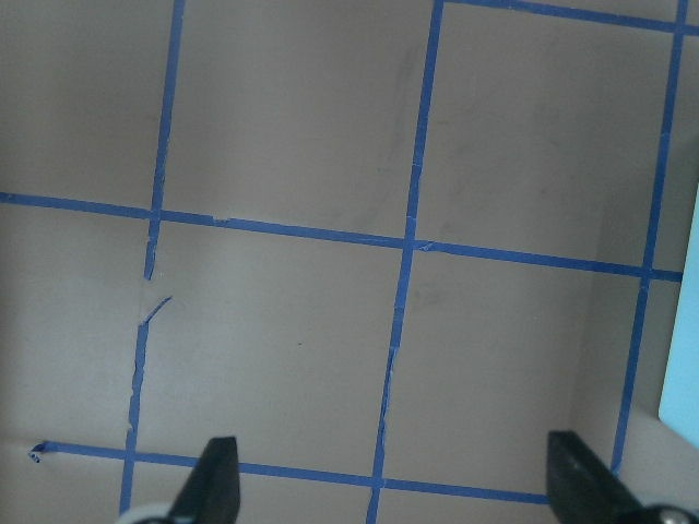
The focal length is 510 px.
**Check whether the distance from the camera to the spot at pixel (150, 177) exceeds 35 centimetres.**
Yes

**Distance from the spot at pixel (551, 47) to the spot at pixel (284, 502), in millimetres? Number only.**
514

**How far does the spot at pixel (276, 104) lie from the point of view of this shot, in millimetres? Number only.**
483

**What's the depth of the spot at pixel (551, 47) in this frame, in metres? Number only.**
0.485

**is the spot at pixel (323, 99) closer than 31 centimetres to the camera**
No

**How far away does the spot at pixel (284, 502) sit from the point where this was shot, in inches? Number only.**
19.9

